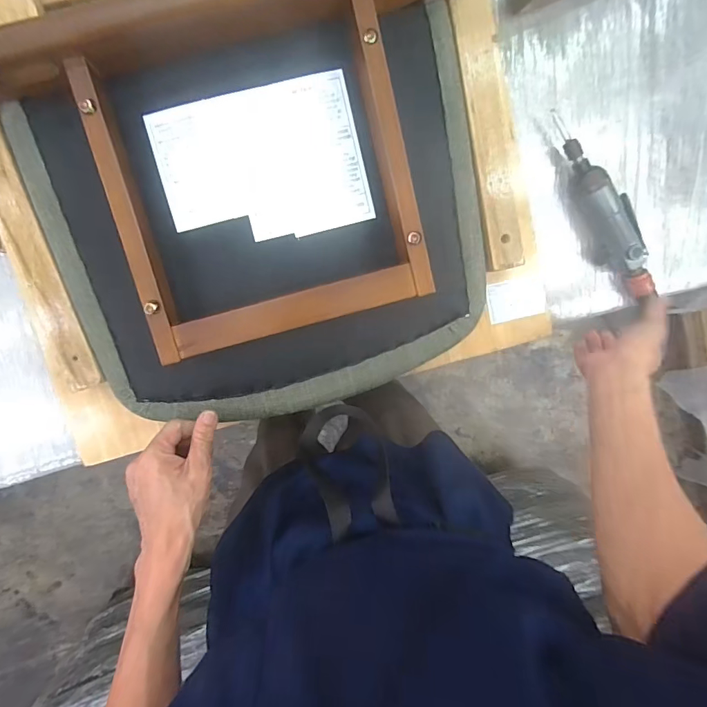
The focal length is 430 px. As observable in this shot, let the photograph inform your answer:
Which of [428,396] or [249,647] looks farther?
[428,396]

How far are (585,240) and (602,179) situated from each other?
7.7cm

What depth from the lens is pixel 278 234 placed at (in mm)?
455

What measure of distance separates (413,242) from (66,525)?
1.366 m

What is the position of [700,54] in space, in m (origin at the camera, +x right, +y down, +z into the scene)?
(0.420, -0.367, 0.540)

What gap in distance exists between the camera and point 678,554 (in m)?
0.359

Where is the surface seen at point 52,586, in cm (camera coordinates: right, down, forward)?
(-88.8, 68.0, 126.3)

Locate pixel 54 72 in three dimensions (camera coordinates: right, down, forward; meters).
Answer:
(-0.280, -0.263, 0.370)

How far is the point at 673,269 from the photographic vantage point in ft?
1.961

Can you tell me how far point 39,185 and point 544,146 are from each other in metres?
0.580

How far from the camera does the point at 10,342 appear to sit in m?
0.494

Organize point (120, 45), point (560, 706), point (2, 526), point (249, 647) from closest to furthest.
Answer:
point (560, 706) → point (249, 647) → point (120, 45) → point (2, 526)

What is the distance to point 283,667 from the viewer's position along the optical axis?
0.857 ft

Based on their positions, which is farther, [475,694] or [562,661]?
[562,661]

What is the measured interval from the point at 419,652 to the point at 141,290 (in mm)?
363

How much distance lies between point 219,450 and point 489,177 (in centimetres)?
106.2

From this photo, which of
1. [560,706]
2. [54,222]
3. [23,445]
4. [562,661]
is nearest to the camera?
[560,706]

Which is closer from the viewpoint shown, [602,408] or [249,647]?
[249,647]

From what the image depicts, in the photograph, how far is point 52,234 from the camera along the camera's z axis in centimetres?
43.2

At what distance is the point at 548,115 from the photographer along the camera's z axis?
529 mm

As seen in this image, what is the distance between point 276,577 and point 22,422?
0.377 m

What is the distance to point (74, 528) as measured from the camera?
127.4 centimetres

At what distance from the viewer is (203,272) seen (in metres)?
0.476
